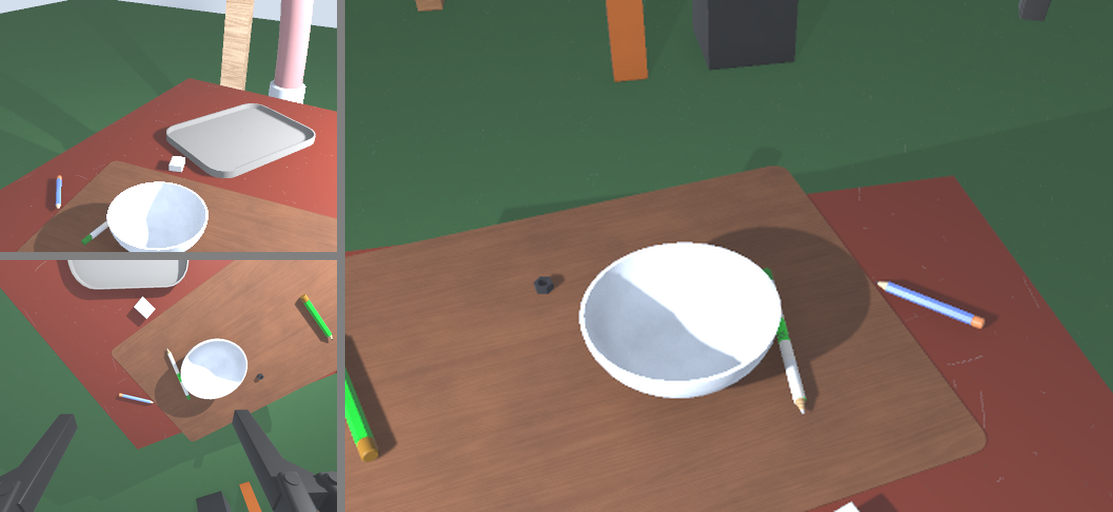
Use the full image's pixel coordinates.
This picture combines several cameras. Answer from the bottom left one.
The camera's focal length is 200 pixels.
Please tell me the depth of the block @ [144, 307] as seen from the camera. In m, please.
The camera is 0.366 meters from the block @ [144, 307].

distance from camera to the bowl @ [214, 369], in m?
Roughly 0.449 meters from the viewpoint.

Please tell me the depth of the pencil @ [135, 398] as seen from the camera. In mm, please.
476 millimeters.

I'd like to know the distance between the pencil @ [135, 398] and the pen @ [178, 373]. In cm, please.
My estimate is 11.9 centimeters.

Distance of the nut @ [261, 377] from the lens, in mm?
It's 467 millimeters away.

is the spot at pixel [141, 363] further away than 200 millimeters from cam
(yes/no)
yes

